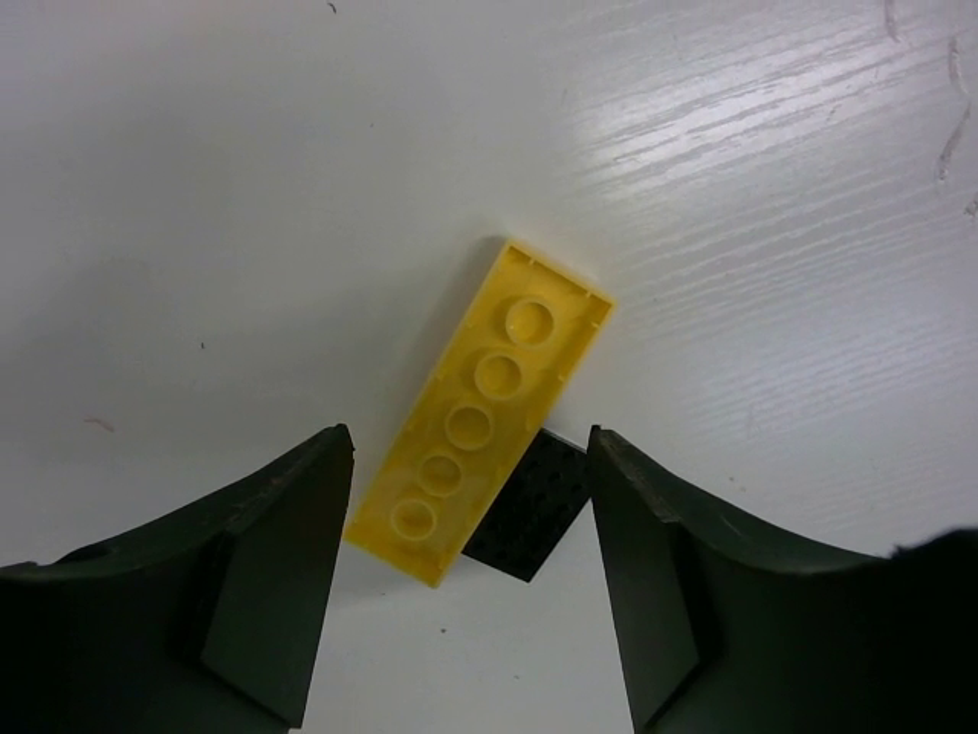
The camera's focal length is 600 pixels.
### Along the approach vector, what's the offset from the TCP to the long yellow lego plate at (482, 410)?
0.9 centimetres.

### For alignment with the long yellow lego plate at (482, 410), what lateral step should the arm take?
0.4 centimetres to the right.

